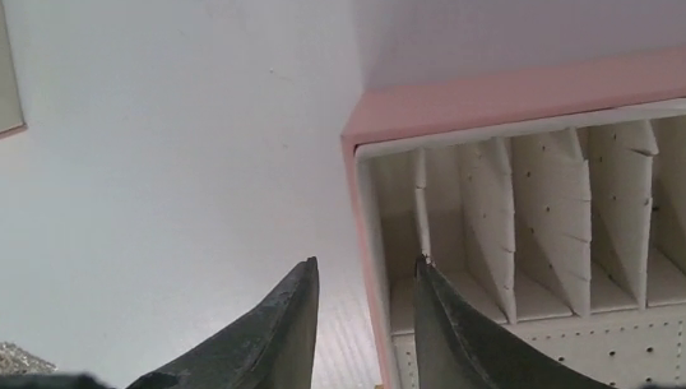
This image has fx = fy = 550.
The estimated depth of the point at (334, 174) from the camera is 24.1 centimetres.
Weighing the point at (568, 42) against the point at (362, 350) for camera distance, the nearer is the point at (568, 42).
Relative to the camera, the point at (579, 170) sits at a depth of 15.0 centimetres.
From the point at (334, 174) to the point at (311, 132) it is 2.1 centimetres.
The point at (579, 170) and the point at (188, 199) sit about 17.0 centimetres from each other.
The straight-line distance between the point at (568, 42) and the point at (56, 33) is 20.7 centimetres.
